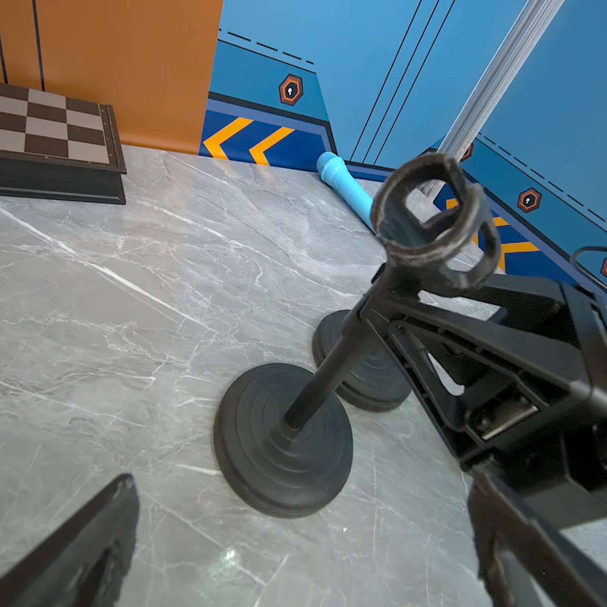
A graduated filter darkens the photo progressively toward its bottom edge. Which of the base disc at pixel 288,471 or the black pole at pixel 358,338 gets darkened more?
the base disc
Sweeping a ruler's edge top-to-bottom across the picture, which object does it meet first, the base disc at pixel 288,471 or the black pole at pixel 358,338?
the black pole
